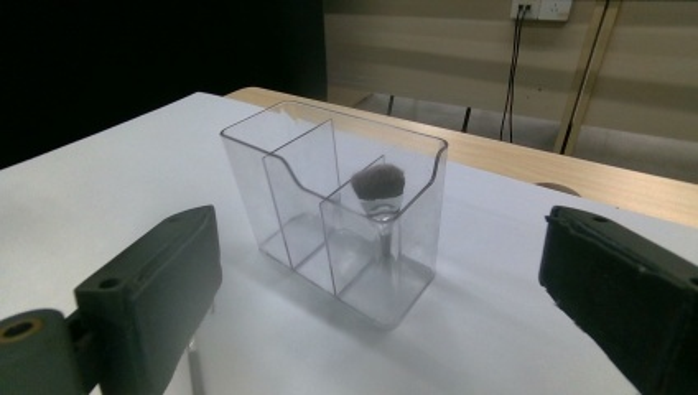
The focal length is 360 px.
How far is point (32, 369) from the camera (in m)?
0.046
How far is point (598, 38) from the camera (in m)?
1.104
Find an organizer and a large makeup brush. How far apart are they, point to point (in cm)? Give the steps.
Organizer: pixel (302, 147), depth ≈ 22.1 cm
Large makeup brush: pixel (379, 180), depth ≈ 21.8 cm
Gap in the image plane ≈ 5.2 cm
Depth gap = 22.1 − 21.8 = 0.3 cm
Straight-line distance = √(gap in the image plane² + depth gap²) = √(5.2² + 0.3²) = 5.2 cm
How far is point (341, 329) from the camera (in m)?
0.217
